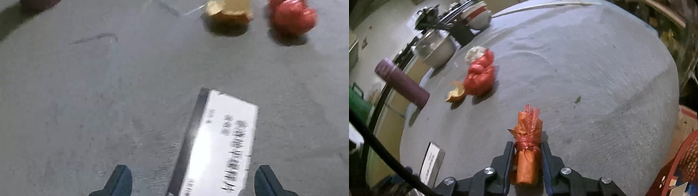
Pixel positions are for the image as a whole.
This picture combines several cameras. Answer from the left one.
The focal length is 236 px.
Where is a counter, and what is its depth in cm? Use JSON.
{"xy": [39, 95], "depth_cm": 16.6}
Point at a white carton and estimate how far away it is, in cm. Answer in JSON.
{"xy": [205, 185], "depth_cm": 14.4}
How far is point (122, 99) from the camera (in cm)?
17.4
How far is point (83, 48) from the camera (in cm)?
19.7
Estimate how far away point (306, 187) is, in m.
0.15
